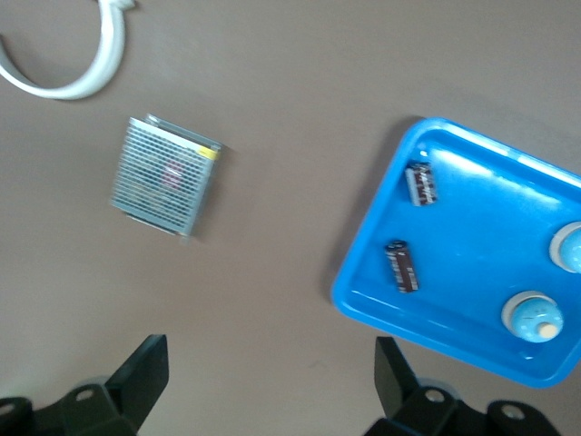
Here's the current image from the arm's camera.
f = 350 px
<question>Where in the image can you see any capacitors? Return JSON.</question>
<answer>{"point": [401, 265]}</answer>
